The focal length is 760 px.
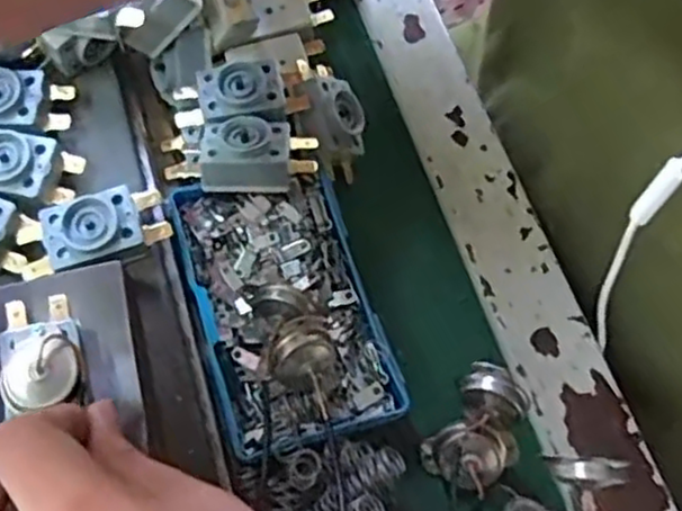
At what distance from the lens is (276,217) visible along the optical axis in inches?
13.19

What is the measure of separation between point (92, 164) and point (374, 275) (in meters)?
0.132

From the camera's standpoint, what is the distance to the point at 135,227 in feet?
0.972

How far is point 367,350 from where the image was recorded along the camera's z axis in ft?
1.050

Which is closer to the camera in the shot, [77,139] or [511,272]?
[77,139]

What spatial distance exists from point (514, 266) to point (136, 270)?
0.167 meters

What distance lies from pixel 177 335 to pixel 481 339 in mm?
130

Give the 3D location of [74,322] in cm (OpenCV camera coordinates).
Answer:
(-9.6, 2.4, 26.8)

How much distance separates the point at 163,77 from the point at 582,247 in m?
0.209

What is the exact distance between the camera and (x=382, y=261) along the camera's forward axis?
0.347 m

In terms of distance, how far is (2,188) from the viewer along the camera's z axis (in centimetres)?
29.3

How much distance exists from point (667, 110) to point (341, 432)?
0.581ft

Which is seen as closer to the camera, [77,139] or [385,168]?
[77,139]

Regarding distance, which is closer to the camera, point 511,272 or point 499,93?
point 511,272

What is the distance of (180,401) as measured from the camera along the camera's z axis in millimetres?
294

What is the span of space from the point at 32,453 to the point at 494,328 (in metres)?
0.210

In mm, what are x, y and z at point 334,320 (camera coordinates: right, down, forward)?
(-3, 26, 324)

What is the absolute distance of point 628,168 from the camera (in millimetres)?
333

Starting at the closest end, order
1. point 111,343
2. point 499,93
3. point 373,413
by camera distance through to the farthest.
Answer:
1. point 111,343
2. point 373,413
3. point 499,93

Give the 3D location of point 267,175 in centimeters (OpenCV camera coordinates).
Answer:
(-3.1, -3.4, 31.5)

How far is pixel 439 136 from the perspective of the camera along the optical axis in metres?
0.371

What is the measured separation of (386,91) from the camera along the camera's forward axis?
370 mm

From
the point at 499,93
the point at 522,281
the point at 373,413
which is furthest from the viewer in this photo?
the point at 499,93
